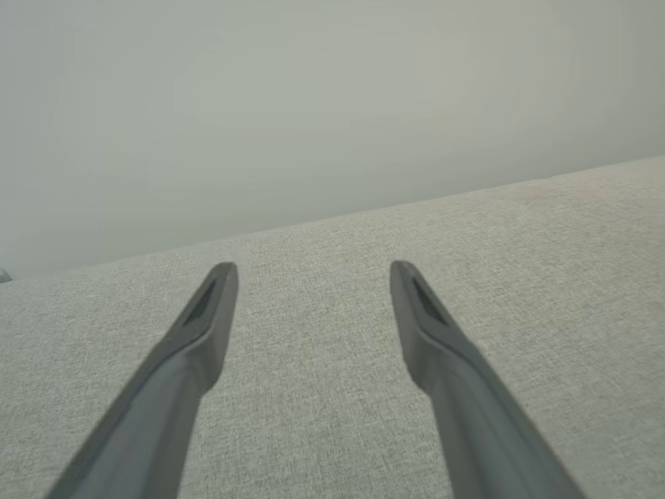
Taking depth into account, pixel (255, 308) and pixel (182, 174) are 36.0 cm apart.
Taking depth into account, pixel (132, 112) and pixel (189, 1) are 15.4 cm apart.
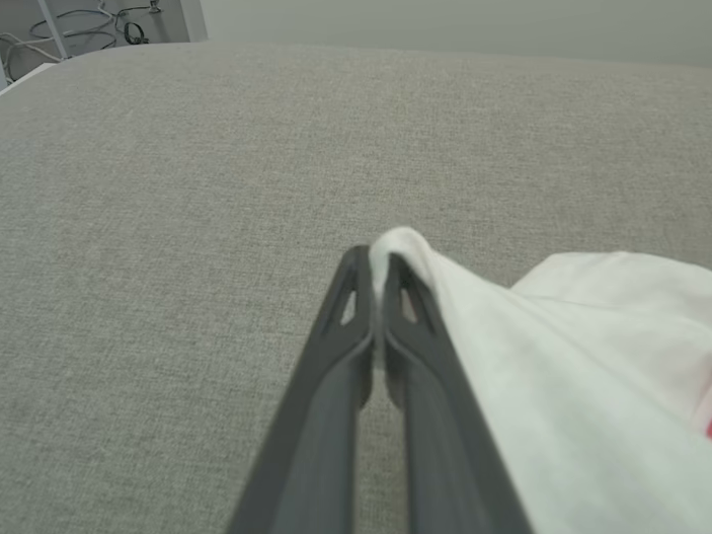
Taking depth into account, pixel (269, 21) and pixel (119, 457) are 63.4 cm apart.
Taking depth into account, pixel (263, 366) and pixel (690, 189) are 22.4 cm apart.
